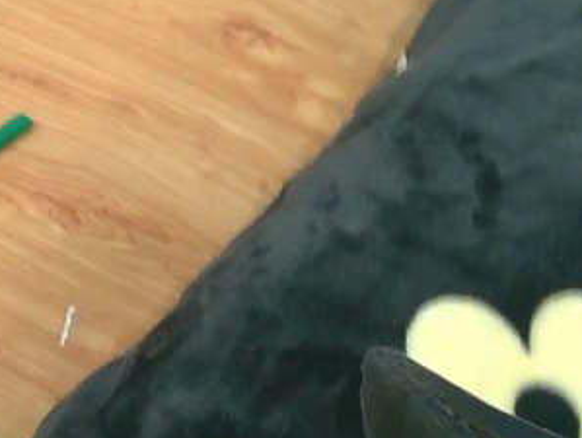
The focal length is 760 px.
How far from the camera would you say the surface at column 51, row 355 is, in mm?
about 453 millimeters
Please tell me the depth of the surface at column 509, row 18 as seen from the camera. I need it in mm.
about 422 millimeters
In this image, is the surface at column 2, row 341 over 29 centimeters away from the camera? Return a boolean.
true
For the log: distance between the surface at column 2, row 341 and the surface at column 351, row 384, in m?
about 0.255 meters
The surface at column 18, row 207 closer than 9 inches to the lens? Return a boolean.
false
